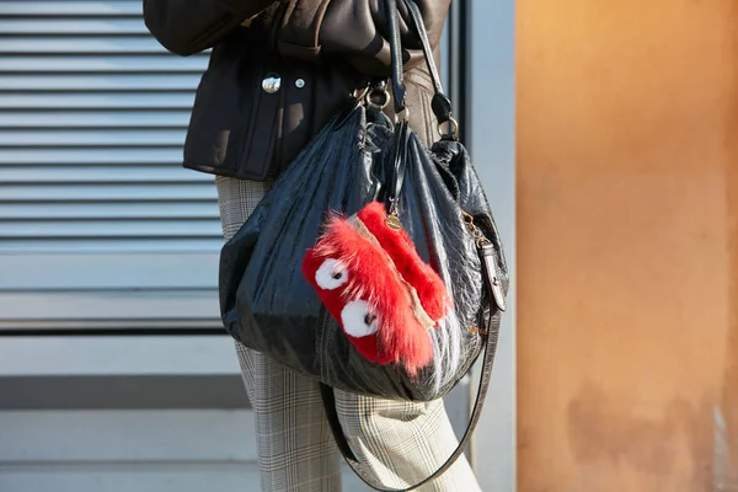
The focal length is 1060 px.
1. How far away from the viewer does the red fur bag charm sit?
1.38 m
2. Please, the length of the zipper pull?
0.15 m
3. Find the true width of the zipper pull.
0.02 m
